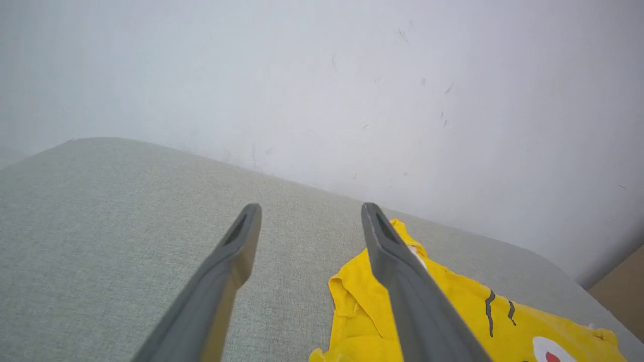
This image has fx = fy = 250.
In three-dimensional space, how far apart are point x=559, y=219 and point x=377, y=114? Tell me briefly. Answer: It's about 0.681 m.
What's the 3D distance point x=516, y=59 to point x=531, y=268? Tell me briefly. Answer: Around 0.444 m.
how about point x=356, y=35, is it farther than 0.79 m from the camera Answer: No.
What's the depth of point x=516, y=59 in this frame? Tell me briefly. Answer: 0.531 m, roughly.
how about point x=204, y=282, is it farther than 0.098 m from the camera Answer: No.
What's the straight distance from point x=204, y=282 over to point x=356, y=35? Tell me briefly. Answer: roughly 0.546 m
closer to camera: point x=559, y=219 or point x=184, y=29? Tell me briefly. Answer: Point x=184, y=29, it seems.
